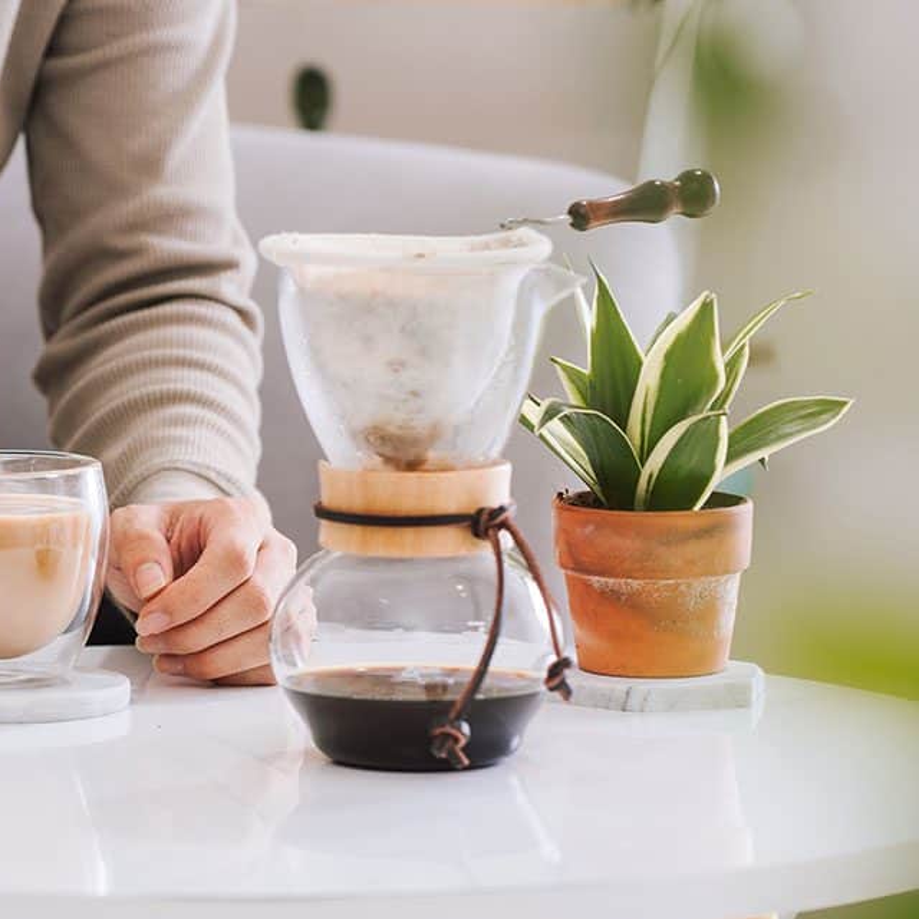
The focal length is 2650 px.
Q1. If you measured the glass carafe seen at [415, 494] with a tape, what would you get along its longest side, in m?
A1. 0.202 meters

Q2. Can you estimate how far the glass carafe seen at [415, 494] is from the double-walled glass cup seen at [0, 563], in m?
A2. 0.191 meters

